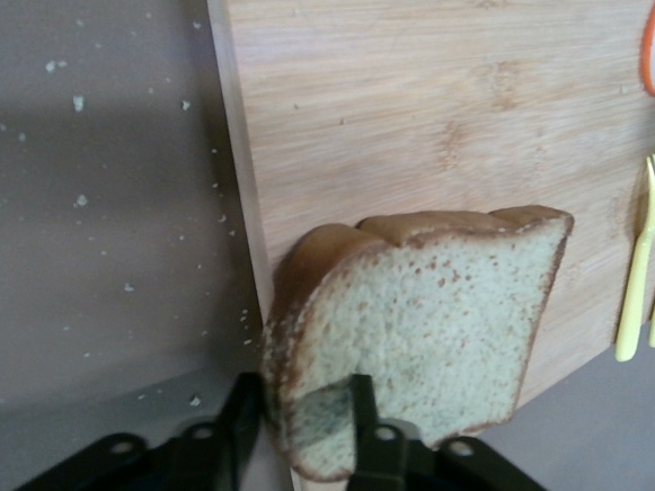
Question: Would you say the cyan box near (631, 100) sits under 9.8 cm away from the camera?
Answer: No cyan box in view, so I can't say.

Question: Locate the wooden cutting board with one point.
Answer: (425, 105)

Question: Tell me whether the spot at (575, 166) is closer to the camera than the spot at (258, 340).
Answer: no

